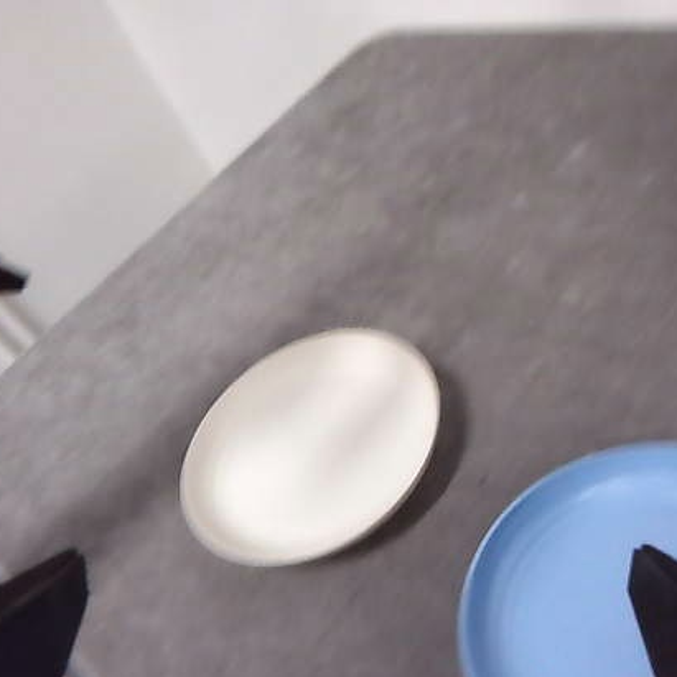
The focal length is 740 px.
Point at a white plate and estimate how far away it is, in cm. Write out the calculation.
Position in the image: (313, 445)
Opposite edges: (210, 549), (413, 347)
Apparent size = √((413 − 210)² + (549 − 347)²) = 286 px
True size ≈ 20.0 cm
Depth = focal length × true size / apparent size = 740 × 20.0 / 286 = 51.7 cm
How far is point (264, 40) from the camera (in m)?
1.152
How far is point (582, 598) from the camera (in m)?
0.394
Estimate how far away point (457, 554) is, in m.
0.447
